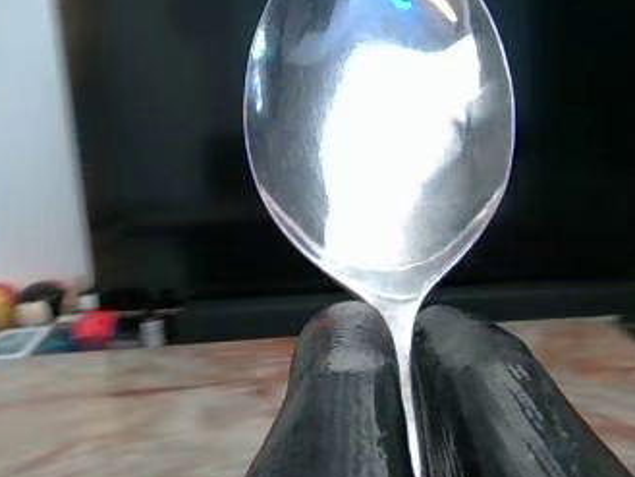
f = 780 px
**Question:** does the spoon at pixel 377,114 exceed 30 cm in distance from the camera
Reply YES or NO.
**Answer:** NO

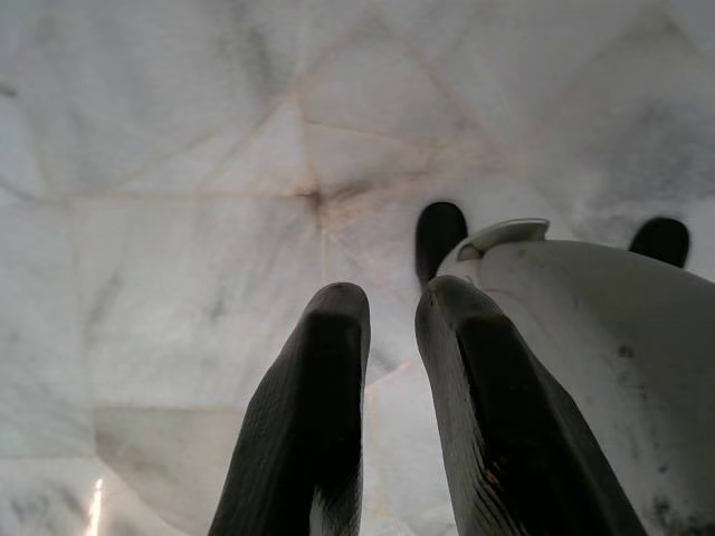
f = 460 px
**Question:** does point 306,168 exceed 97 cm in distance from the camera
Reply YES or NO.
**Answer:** NO

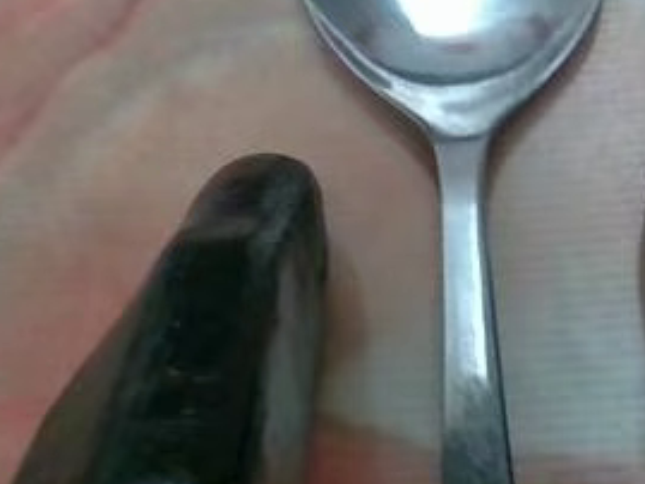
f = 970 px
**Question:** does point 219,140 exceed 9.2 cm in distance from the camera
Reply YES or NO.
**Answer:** YES

